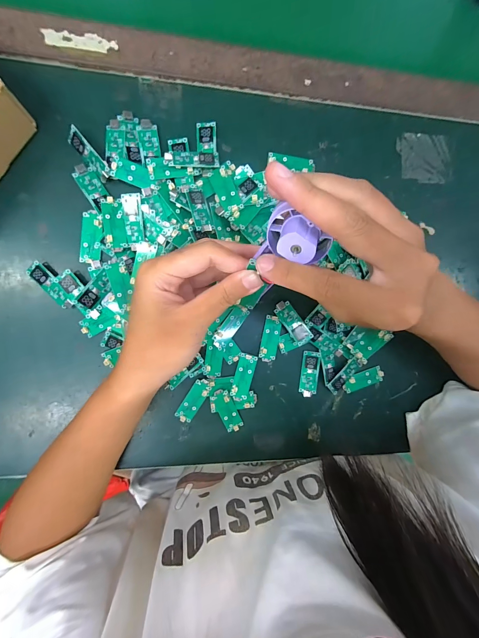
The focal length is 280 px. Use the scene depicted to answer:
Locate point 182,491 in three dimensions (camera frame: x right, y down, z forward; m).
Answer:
(-0.065, 0.195, 0.312)

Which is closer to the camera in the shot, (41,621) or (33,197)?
(41,621)

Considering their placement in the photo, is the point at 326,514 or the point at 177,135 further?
the point at 177,135

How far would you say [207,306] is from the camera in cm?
18.2

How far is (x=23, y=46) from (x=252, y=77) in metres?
0.21

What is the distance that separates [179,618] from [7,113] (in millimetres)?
400

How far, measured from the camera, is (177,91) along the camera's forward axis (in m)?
0.27

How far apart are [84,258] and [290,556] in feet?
1.01

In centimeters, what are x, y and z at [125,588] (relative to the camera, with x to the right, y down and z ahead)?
(-9.3, 22.1, 22.6)

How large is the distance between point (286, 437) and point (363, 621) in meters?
0.17

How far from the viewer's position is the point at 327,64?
288 millimetres

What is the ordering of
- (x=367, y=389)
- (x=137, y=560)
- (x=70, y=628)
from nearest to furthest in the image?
(x=70, y=628)
(x=137, y=560)
(x=367, y=389)

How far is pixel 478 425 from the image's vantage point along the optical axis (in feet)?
0.86

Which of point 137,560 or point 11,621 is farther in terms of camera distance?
point 137,560

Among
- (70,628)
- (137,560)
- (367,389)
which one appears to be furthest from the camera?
(367,389)

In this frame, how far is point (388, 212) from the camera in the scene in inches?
5.80

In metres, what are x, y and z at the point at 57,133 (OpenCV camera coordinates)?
(-0.172, -0.175, 0.261)

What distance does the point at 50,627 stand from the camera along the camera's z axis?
0.19 meters

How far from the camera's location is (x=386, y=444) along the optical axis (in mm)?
339

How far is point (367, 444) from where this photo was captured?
1.099ft

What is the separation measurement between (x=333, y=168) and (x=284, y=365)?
0.733 feet

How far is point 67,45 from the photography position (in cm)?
25.3
